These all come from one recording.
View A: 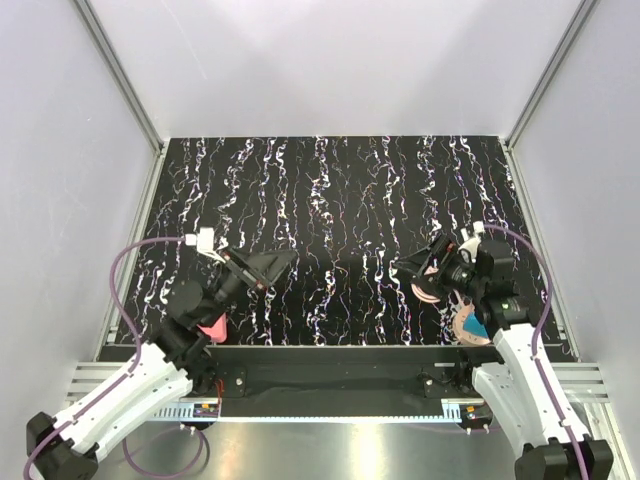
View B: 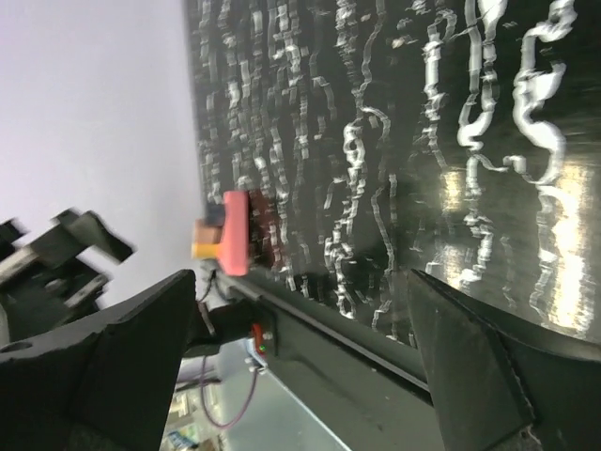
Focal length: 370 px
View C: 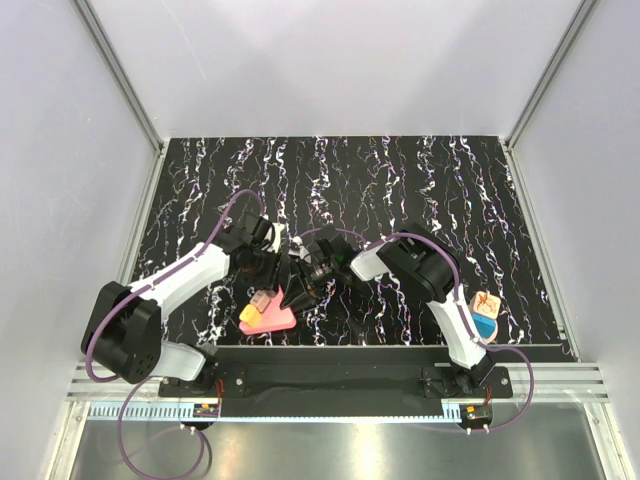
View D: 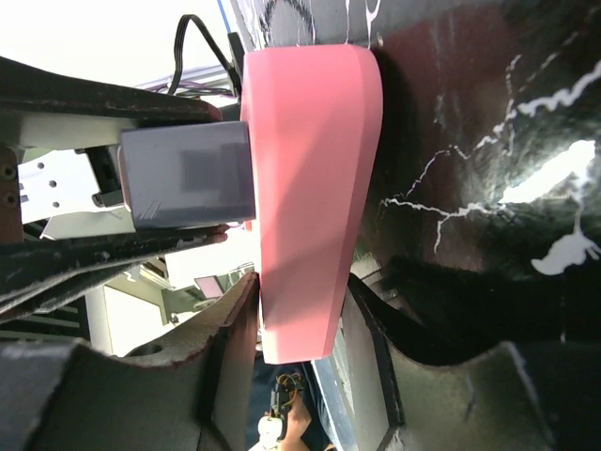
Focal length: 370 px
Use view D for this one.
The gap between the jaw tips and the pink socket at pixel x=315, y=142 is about 3.1 inches.
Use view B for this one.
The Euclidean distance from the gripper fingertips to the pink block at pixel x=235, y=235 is 17.5 inches.
